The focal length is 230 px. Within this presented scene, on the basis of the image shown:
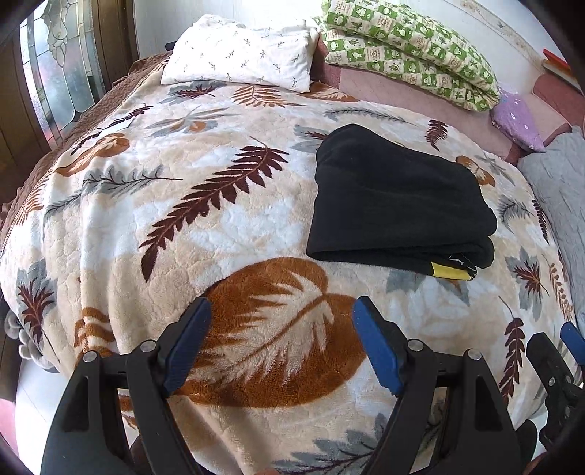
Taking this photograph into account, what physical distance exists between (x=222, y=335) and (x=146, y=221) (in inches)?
5.08

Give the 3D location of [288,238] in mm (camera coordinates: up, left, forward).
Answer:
(1, -6, 191)

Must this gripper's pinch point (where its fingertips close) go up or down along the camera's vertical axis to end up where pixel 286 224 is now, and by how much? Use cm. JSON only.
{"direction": "up", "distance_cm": 4.8}

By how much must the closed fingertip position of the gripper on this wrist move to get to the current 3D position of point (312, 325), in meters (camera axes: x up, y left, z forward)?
(-0.023, -0.021, 0.015)

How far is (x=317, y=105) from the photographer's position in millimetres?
404

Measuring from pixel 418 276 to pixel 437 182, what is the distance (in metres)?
0.096

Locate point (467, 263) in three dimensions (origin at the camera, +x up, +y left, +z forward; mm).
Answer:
(-24, -189, 170)

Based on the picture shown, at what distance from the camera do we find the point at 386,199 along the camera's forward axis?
17.1 cm

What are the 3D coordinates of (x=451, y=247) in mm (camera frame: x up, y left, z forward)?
(-7, -149, 156)

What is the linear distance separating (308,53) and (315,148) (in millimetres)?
348

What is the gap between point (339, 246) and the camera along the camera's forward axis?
0.159m

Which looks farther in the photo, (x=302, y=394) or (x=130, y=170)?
(x=130, y=170)

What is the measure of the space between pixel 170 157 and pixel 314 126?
0.764ft

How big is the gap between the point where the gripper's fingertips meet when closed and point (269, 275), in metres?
0.037

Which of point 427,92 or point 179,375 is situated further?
point 427,92

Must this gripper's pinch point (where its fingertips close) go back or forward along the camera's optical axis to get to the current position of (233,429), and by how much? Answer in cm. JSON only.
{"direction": "back", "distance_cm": 3.2}

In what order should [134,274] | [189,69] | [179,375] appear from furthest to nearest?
1. [189,69]
2. [134,274]
3. [179,375]

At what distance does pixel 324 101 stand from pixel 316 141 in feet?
0.699

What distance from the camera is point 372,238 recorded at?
0.511 feet

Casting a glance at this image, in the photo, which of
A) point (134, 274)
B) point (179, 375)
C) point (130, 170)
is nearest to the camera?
point (179, 375)

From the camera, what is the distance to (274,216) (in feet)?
0.673

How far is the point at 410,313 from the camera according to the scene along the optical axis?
6.07 inches

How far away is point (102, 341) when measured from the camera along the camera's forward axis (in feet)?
0.372

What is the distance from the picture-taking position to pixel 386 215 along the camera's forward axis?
16.3 centimetres

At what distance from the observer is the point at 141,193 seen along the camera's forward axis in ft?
0.679

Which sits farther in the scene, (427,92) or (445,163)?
(427,92)

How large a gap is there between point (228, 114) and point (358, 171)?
27.5cm
